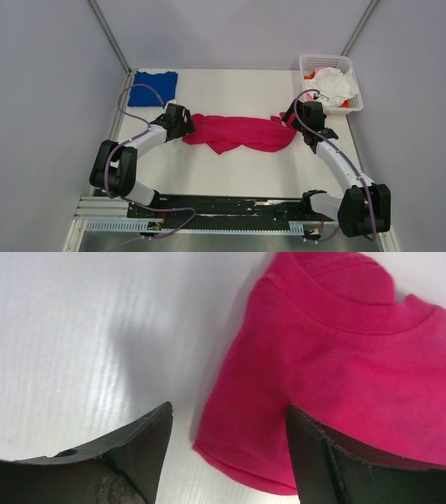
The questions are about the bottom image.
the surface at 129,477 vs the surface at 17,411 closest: the surface at 129,477
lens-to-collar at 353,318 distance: 0.142 m
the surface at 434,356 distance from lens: 0.149 m
